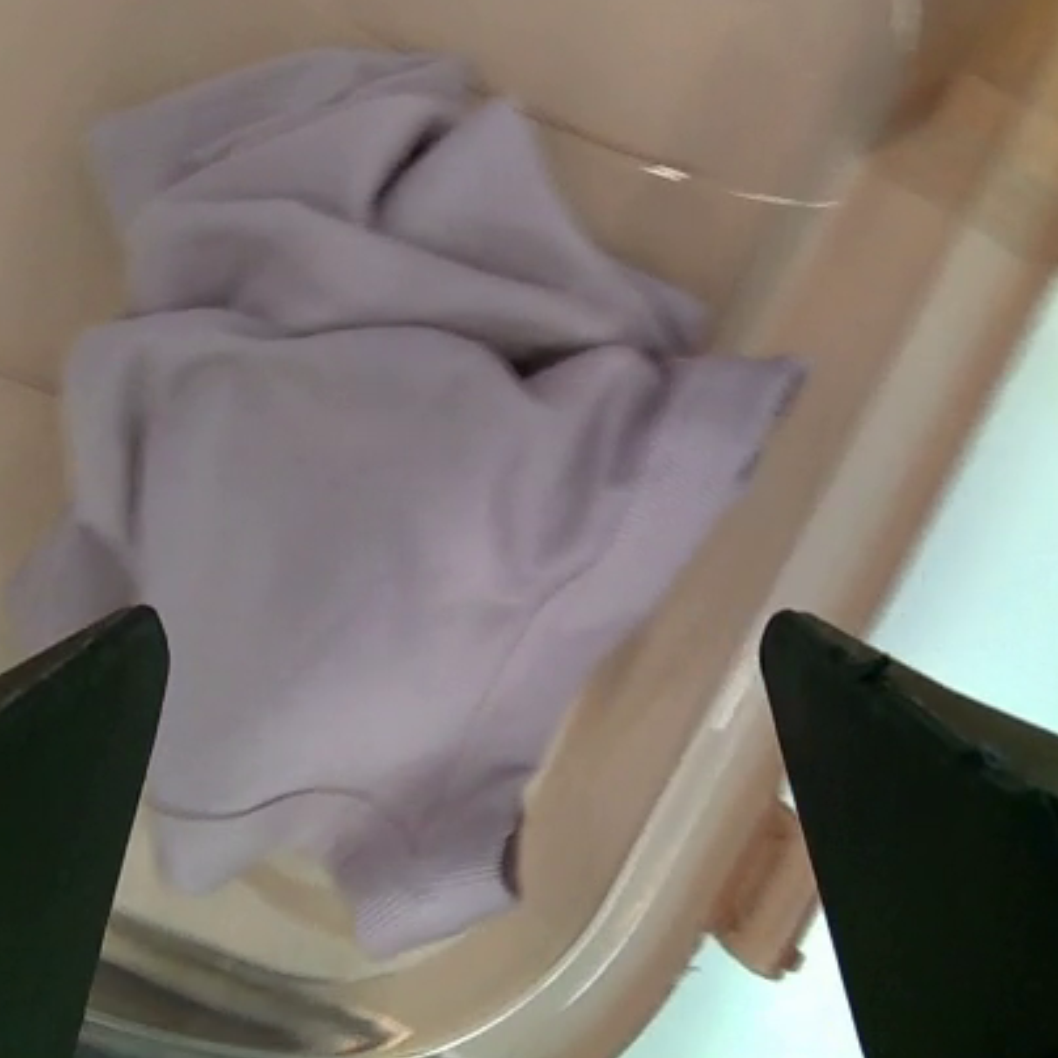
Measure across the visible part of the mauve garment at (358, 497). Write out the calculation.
Physical span ≈ 15.8 cm
Endpoints: (81, 342), (616, 641)
Span in the image = √((616 - 81)² + (641 - 342)²) = 613 px
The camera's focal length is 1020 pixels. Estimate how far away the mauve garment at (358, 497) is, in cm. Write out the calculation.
Distance = focal length × physical span / span in the image = 1020 × 15.8 / 613 = 26.3 cm
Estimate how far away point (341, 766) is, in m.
0.278
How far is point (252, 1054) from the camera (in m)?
0.249
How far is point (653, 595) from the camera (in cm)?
26.8
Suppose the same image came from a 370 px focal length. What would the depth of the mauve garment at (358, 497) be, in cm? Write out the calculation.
Distance = focal length × physical span / span in the image = 370 × 15.8 / 613 = 9.5 cm
